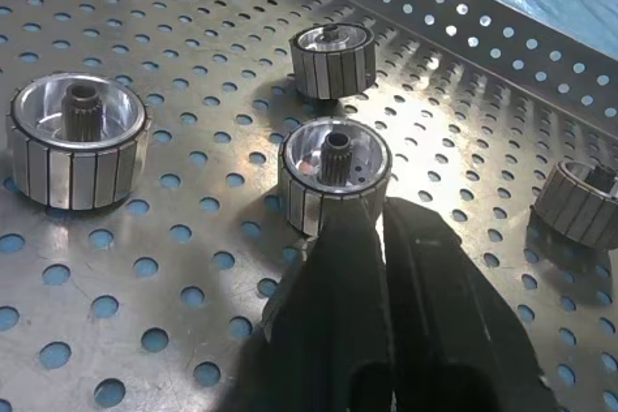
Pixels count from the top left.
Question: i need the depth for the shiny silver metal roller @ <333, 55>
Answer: It's roughly 0.207 meters from the lens.

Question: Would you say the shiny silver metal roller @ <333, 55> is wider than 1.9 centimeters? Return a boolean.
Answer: true

